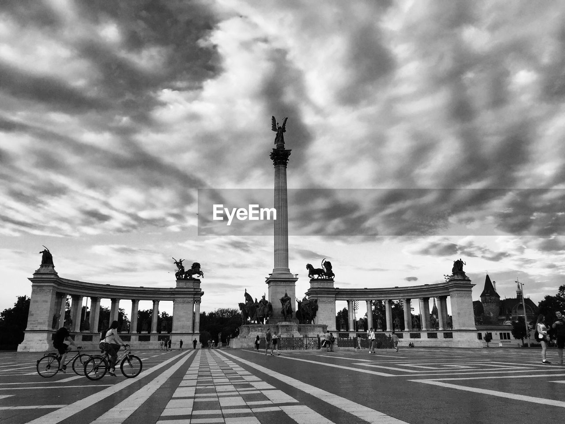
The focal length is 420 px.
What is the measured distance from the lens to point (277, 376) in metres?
15.6

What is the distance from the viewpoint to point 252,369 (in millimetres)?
19219

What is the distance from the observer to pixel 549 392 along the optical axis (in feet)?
33.8

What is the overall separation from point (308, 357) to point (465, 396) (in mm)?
21797

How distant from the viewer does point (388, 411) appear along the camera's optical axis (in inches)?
317

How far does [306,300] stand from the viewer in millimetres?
65938

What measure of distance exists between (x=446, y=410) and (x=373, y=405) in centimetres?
145

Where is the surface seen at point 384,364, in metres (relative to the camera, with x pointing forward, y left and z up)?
(21.61, -5.19, -7.76)

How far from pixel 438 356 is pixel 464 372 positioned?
55.2 feet

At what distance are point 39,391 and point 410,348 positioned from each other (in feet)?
191

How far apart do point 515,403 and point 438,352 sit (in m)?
36.7

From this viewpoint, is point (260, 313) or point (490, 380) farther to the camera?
point (260, 313)

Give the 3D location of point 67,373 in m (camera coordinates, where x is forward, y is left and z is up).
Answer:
(19.34, 9.81, -7.39)

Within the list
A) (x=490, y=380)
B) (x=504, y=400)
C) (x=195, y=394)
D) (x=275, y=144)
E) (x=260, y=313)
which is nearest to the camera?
(x=504, y=400)

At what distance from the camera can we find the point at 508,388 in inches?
435

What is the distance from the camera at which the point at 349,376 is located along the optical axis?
1494 cm

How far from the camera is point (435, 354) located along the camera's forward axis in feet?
117

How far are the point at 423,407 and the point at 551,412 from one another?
222cm

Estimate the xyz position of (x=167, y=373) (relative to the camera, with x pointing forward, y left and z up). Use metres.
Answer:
(18.22, 4.95, -6.94)

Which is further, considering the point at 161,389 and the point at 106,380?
the point at 106,380

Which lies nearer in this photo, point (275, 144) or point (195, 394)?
point (195, 394)

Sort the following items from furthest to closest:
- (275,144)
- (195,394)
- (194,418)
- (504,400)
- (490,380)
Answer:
(275,144) > (490,380) > (195,394) > (504,400) > (194,418)

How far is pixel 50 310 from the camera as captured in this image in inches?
2704
